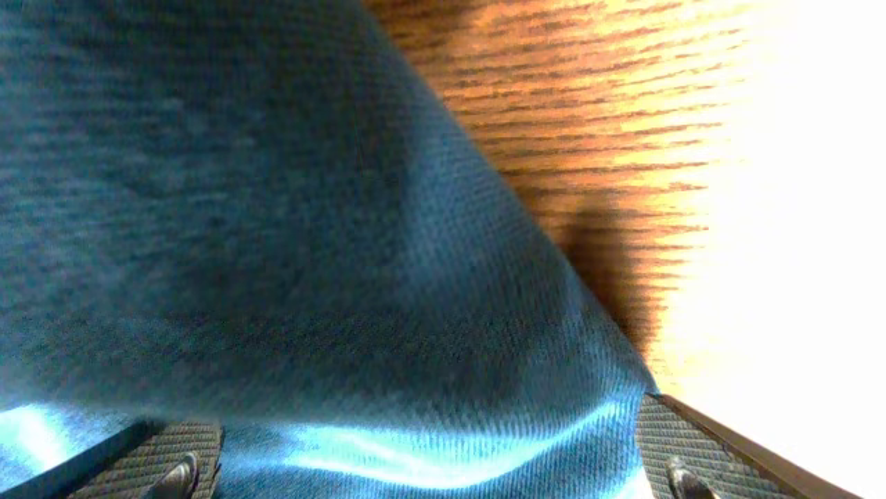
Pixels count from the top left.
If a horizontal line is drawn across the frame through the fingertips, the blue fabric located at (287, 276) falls above it.
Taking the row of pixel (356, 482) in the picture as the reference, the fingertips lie above it.
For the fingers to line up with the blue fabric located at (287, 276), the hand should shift 2.1 cm left.
